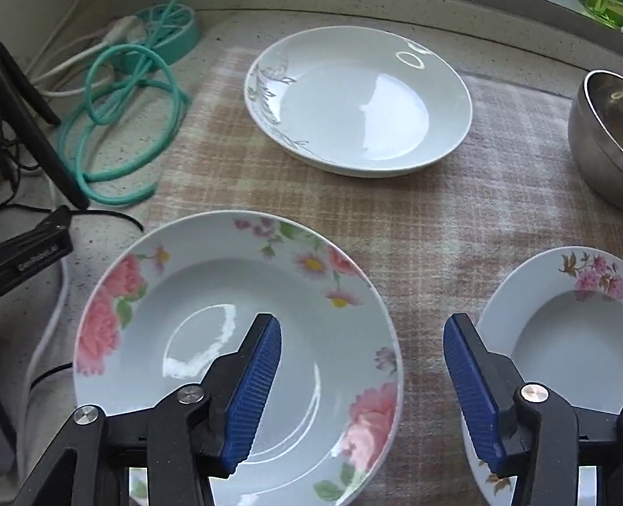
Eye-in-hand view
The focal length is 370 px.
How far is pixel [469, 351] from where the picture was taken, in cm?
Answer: 9.3 cm.
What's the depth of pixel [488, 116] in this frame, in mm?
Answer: 296 mm.
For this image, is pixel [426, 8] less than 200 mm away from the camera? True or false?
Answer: False.
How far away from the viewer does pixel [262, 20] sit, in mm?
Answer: 401 mm.
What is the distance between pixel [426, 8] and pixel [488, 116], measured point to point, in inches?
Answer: 8.2 in.
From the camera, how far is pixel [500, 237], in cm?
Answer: 24.0 cm.
